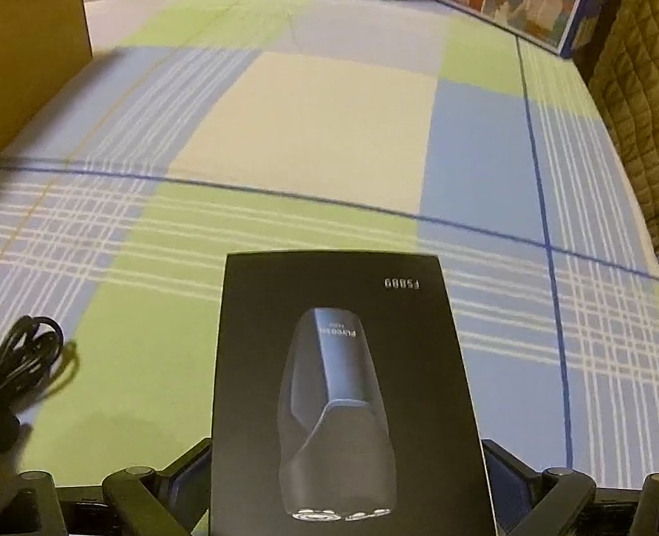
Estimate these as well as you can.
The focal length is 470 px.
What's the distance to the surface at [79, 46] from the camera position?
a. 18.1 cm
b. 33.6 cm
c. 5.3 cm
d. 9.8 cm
b
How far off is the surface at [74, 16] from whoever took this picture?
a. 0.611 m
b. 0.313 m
b
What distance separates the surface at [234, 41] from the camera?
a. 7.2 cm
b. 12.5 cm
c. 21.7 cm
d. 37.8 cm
d
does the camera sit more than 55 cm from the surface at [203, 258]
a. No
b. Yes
a
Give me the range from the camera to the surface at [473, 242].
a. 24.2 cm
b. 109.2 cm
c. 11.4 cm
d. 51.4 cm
a
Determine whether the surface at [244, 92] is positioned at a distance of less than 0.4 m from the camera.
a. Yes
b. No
a
